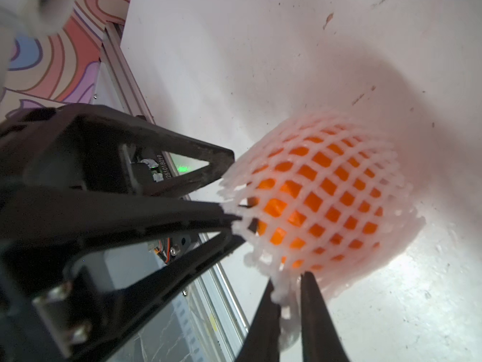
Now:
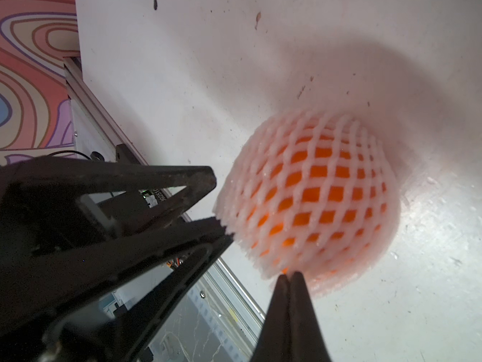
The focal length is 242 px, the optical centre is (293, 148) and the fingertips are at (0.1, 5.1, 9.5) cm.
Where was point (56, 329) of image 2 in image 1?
[76, 266]
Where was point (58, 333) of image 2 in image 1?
[76, 272]
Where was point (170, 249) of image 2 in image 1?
[195, 221]
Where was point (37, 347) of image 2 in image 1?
[56, 275]
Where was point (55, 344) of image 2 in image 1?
[68, 283]
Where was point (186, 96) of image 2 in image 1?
[227, 80]
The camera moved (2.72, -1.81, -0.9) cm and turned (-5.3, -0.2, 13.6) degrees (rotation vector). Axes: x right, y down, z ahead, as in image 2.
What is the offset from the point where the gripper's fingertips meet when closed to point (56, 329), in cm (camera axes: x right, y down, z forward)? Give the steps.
Same point in image 1: (76, 266)
Lens distortion: small
With the camera's turn undone = (76, 266) rotated by (5.3, 0.2, -13.6) degrees = (117, 284)
Parallax in x = 117 - 56 = 61 px
Pixels from centre = 117 - 293 = -176 px
Depth = (focal length × move right - pixels from centre × move ahead) / parallax = (242 × 2.72 - (-176) × (-0.9)) / 61 = (658.24 - 158.4) / 61 = 499.84 / 61 = 8.2 cm
Right of the camera ≈ -8.0 cm
Down from the camera ≈ 5.8 cm
Offset = (right, down, depth) - fingertips = (-8.0, 5.8, 8.2) - (0.1, 5.1, 9.5) = (-8.1, 0.7, -1.3) cm
Between the fingers? no
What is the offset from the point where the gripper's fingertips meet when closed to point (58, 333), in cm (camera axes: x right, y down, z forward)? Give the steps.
Same point in image 1: (76, 272)
Lens distortion: small
With the camera's turn undone = (76, 272) rotated by (5.3, 0.2, -13.6) degrees = (119, 289)
Parallax in x = 119 - 58 = 61 px
Pixels from centre = 119 - 293 = -174 px
Depth = (focal length × move right - pixels from centre × move ahead) / parallax = (242 × 2.72 - (-174) × (-0.9)) / 61 = (658.24 - 156.6) / 61 = 501.64 / 61 = 8.2 cm
Right of the camera ≈ -8.0 cm
Down from the camera ≈ 5.9 cm
Offset = (right, down, depth) - fingertips = (-8.0, 5.9, 8.2) - (0.1, 5.1, 9.5) = (-8.1, 0.8, -1.3) cm
Between the fingers? no
